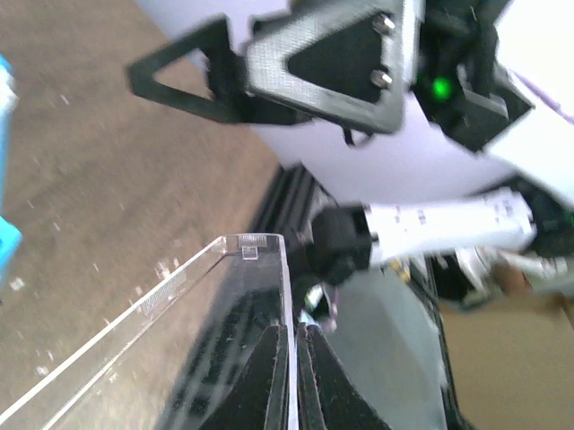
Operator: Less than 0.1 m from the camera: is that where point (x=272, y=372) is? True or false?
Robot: True
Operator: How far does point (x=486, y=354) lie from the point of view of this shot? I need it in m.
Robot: 2.679
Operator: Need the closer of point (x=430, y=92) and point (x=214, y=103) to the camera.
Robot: point (x=214, y=103)
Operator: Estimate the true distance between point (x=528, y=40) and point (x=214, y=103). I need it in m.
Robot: 0.588
